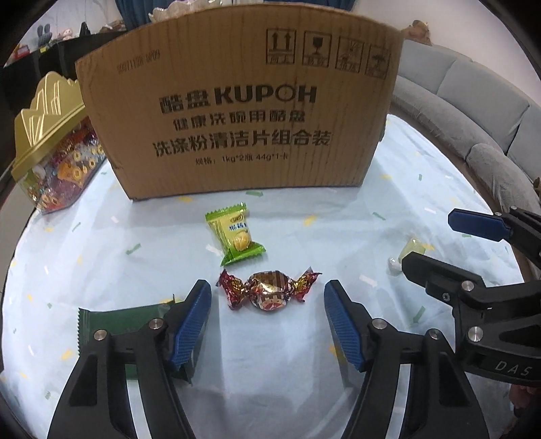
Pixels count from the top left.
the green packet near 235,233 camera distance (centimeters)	13.6
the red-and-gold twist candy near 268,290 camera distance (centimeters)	11.0
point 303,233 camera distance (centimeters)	15.1
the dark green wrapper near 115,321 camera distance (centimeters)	9.8
